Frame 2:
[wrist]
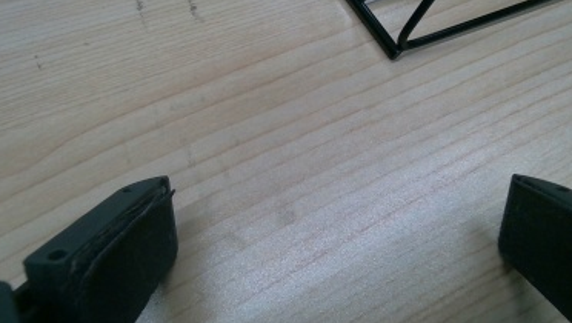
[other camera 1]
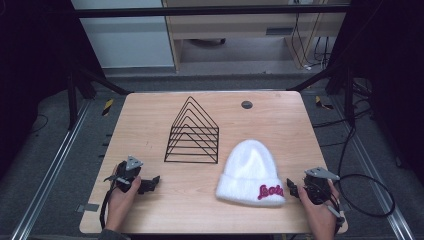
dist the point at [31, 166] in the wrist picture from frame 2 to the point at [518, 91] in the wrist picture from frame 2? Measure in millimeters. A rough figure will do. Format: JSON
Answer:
{"result_mm": 175}
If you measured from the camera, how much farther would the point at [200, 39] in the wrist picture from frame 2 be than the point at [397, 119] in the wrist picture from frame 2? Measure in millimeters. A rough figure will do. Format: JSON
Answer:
{"result_mm": 22}
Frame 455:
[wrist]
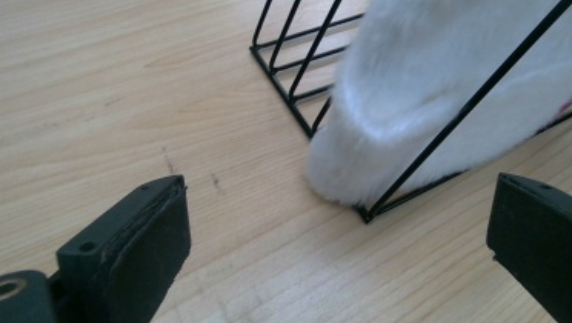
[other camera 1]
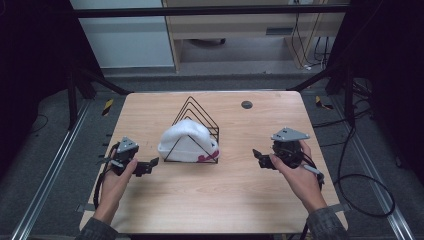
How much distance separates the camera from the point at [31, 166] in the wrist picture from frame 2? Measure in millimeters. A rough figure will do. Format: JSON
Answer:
{"result_mm": 116}
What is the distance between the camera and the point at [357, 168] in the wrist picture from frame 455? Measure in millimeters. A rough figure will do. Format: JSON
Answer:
{"result_mm": 146}
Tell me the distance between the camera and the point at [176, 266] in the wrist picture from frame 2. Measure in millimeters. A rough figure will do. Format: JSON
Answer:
{"result_mm": 98}
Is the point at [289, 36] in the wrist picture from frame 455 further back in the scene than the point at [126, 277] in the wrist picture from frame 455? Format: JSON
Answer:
{"result": true}
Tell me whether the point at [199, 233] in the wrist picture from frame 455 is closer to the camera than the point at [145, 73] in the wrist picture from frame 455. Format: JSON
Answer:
{"result": true}
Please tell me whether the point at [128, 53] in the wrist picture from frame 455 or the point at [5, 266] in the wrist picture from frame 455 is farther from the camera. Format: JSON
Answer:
{"result": "point at [128, 53] in the wrist picture from frame 455"}
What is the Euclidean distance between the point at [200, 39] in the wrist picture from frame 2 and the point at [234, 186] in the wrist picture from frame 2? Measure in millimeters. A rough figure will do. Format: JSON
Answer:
{"result_mm": 68}
